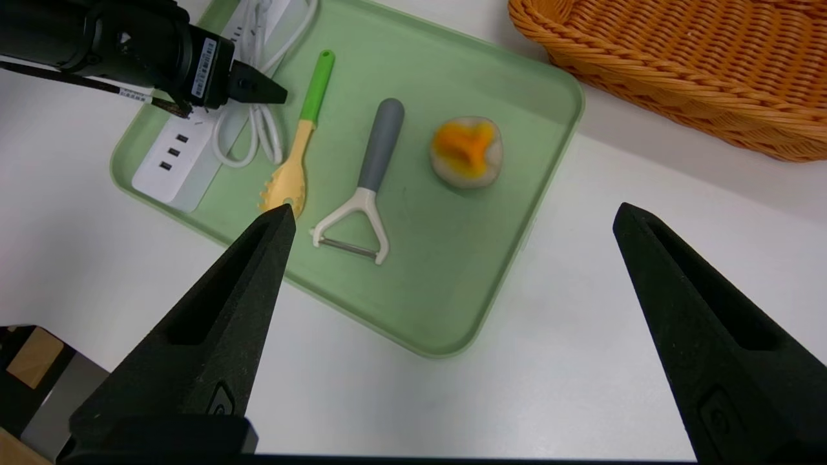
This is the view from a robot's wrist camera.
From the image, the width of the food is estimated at 2.3 inches.
